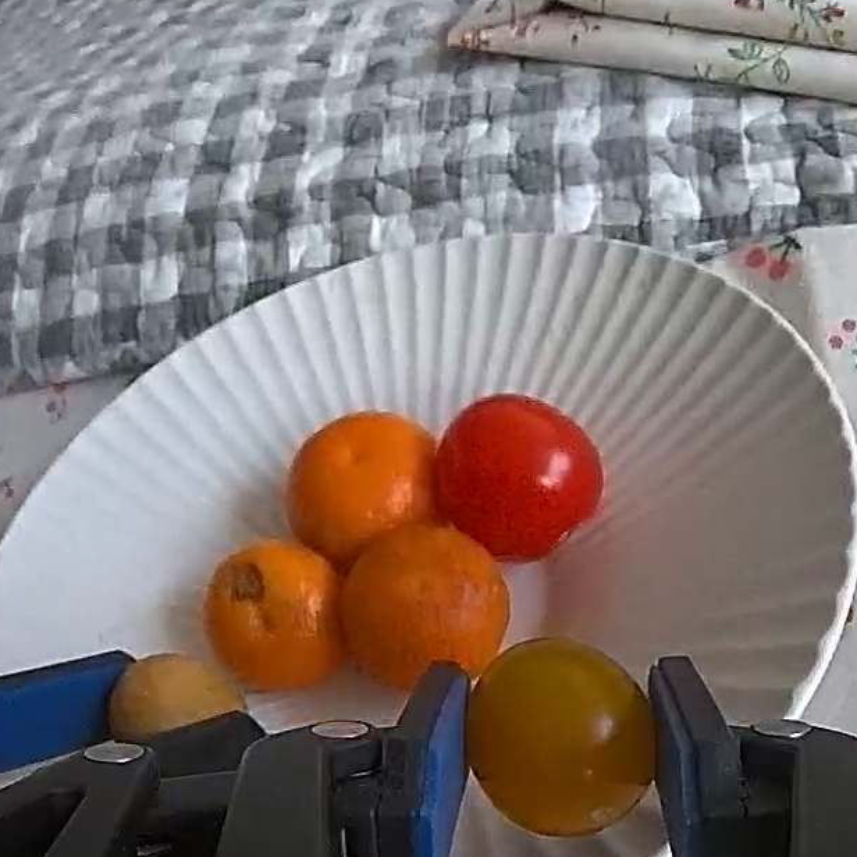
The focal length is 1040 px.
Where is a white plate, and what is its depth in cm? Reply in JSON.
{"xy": [717, 550], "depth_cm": 21.9}
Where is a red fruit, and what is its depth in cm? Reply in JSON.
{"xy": [516, 468], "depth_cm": 23.3}
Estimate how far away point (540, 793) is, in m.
0.124
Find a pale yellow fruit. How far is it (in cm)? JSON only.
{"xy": [160, 693], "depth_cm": 18.7}
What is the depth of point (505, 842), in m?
0.178
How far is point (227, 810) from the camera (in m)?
0.087
